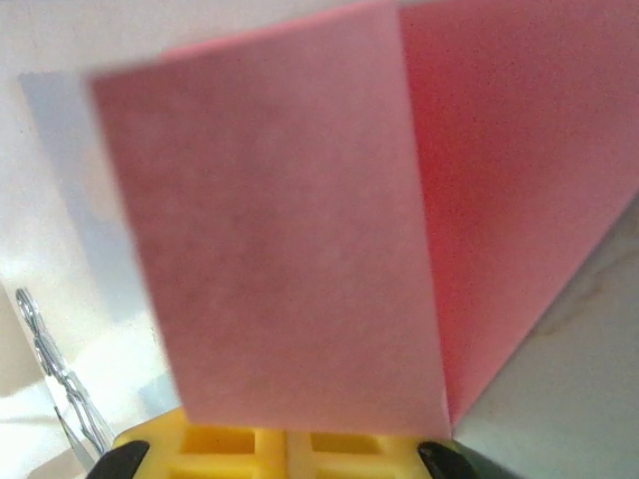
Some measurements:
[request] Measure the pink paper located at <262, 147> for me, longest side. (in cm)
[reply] 5.7
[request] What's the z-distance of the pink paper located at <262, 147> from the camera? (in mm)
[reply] 58
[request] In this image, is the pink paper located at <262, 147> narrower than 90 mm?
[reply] yes
